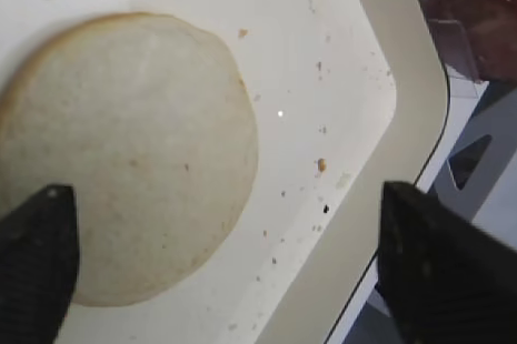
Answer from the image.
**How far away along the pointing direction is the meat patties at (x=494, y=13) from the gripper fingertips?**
14.4 cm

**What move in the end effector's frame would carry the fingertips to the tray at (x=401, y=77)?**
9.1 cm right / 2.3 cm down / 16.3 cm forward

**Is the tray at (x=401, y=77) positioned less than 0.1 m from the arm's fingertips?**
Nope

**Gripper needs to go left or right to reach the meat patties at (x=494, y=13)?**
Right

